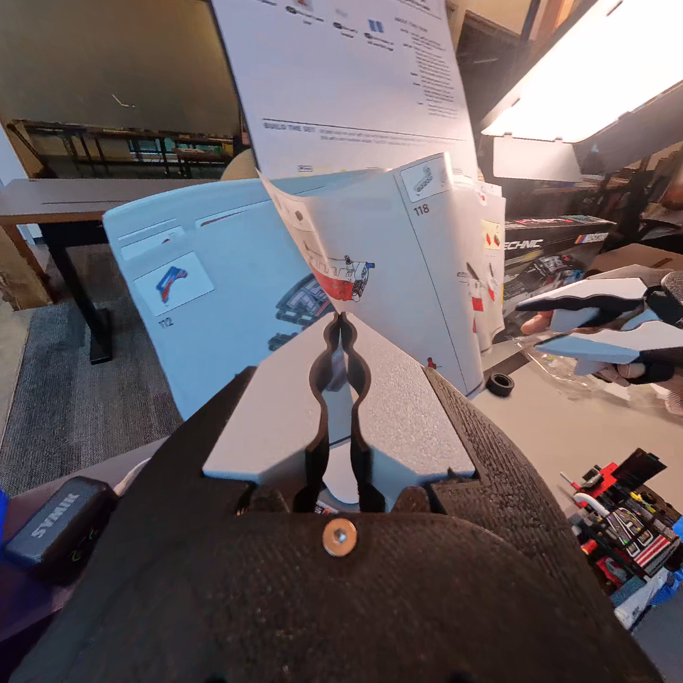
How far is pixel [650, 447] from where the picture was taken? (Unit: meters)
0.460
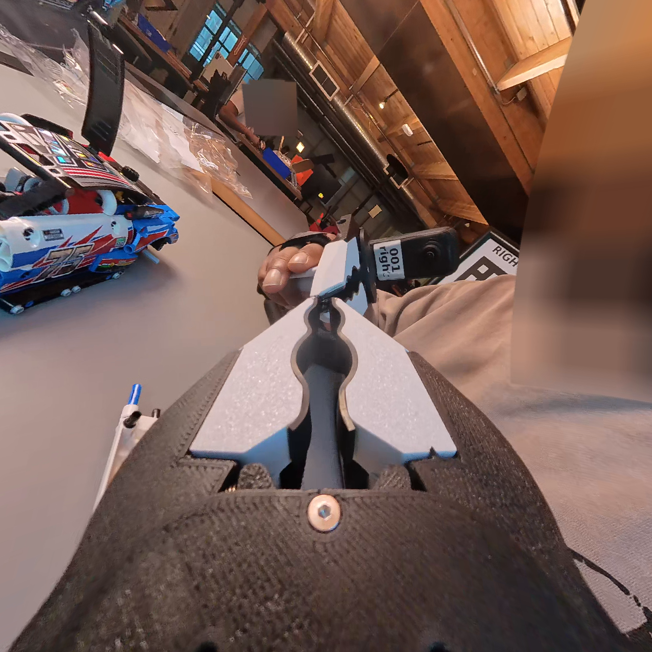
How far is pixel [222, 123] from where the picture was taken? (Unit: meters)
2.556
